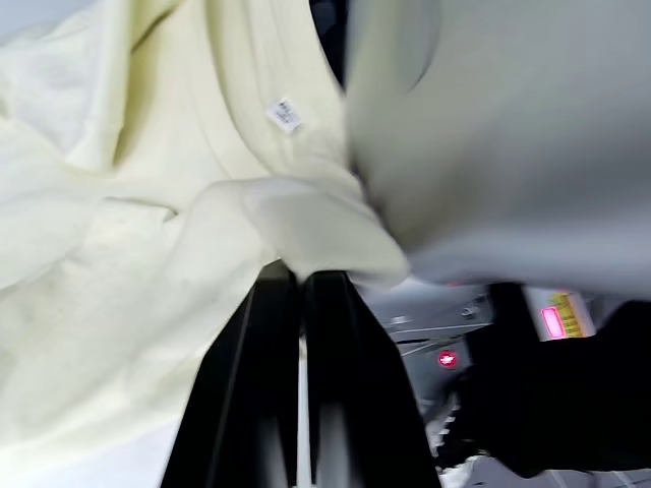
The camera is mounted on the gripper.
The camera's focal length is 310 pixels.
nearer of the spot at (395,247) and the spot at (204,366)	the spot at (204,366)
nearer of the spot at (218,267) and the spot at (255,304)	the spot at (255,304)
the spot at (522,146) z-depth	0.101 m
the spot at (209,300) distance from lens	0.110 m
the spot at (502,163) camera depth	0.104 m
